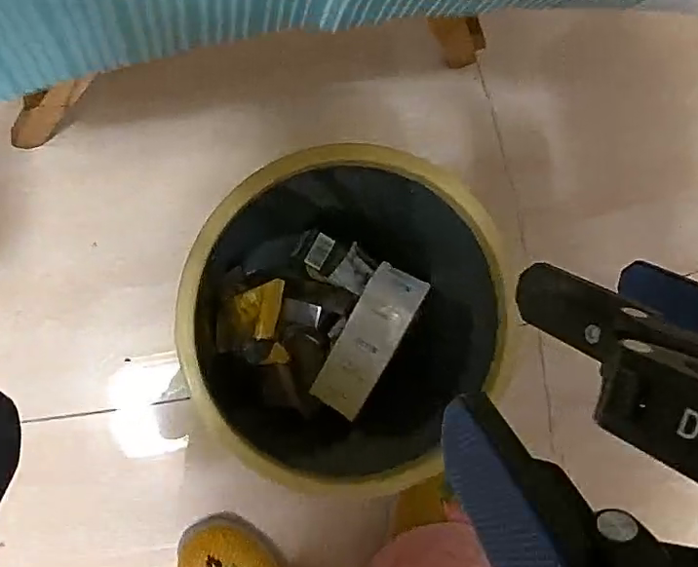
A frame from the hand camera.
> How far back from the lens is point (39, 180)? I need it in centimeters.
57.6 cm
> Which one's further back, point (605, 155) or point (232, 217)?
point (605, 155)
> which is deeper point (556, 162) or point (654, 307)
point (556, 162)
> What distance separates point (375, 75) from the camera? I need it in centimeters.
67.0 cm
